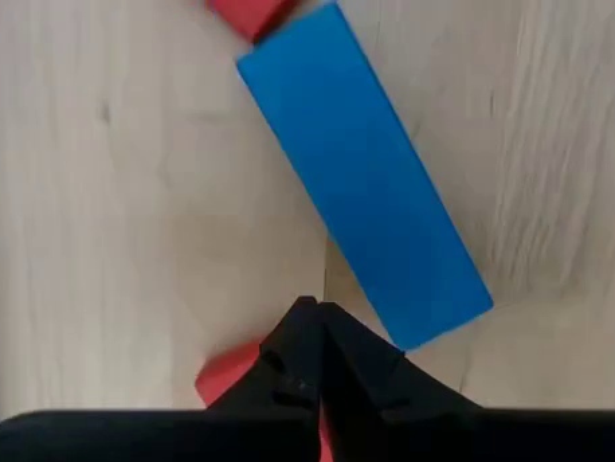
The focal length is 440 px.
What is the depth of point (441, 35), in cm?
11.5
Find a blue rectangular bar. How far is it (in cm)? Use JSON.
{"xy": [363, 175], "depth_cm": 10.5}
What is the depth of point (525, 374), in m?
0.133
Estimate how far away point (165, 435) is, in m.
0.036
